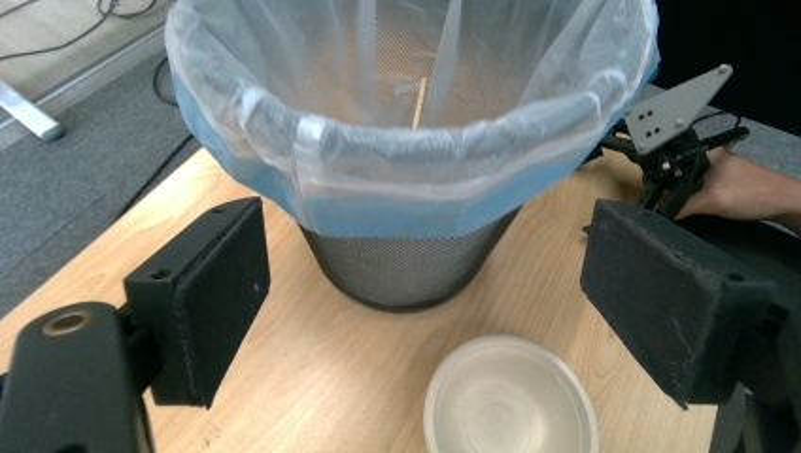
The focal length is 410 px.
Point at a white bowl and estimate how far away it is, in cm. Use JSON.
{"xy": [507, 401], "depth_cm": 35.9}
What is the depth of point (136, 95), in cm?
141.5
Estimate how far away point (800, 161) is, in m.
1.317
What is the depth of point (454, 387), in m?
0.346
